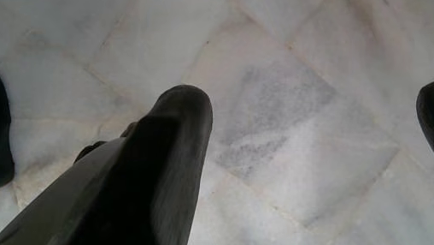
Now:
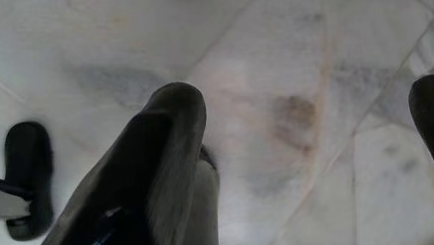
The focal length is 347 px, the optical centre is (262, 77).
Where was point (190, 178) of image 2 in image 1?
on the gripper
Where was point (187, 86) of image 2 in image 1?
on the gripper
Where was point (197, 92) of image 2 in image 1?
on the gripper
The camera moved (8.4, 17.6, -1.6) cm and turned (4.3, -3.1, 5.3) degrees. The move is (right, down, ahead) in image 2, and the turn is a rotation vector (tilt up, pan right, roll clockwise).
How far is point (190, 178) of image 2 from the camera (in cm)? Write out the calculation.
Same point in image 1: it moves with the camera, so can't triangulate
Depth by eye ≈ 8.4 cm
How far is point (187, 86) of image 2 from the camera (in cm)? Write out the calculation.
Same point in image 1: it moves with the camera, so can't triangulate
Depth by eye ≈ 10.0 cm
